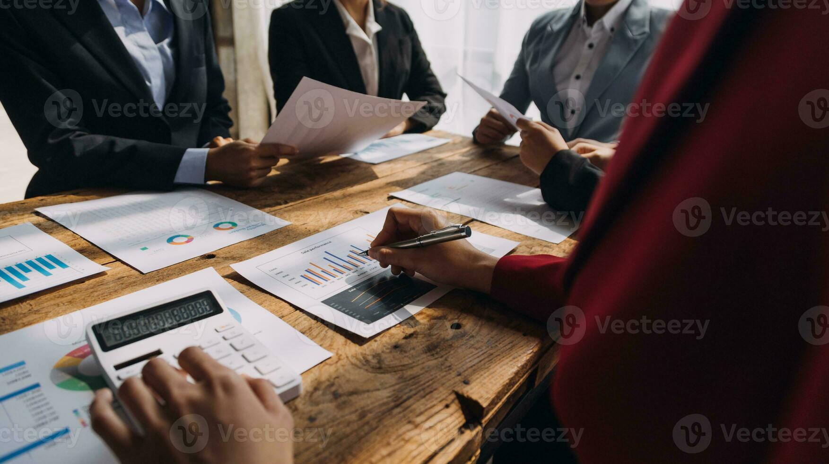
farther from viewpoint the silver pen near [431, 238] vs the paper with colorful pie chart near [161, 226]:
paper with colorful pie chart
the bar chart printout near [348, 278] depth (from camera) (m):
0.624
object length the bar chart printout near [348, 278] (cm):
30.9
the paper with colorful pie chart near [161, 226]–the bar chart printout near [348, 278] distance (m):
0.296
